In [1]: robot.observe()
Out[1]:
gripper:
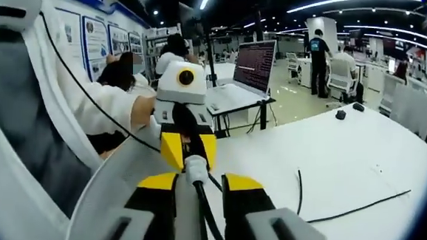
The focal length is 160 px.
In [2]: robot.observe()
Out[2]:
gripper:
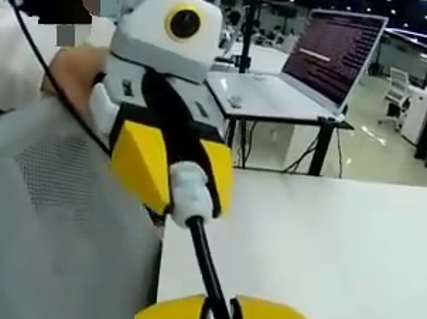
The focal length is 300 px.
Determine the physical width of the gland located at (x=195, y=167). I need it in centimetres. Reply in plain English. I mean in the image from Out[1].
Around 2.1 centimeters across.

